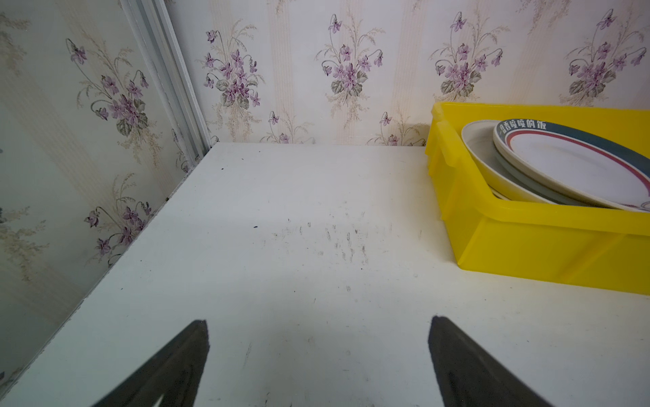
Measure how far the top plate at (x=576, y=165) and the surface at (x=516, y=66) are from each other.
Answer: 23.2 cm
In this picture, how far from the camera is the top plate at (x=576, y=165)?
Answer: 28.4 cm
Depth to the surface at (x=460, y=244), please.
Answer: 24.8 cm
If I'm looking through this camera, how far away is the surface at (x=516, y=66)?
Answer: 41.5 cm
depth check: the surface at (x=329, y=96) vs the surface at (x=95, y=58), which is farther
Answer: The surface at (x=329, y=96)
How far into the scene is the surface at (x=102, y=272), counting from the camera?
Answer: 32.1 cm
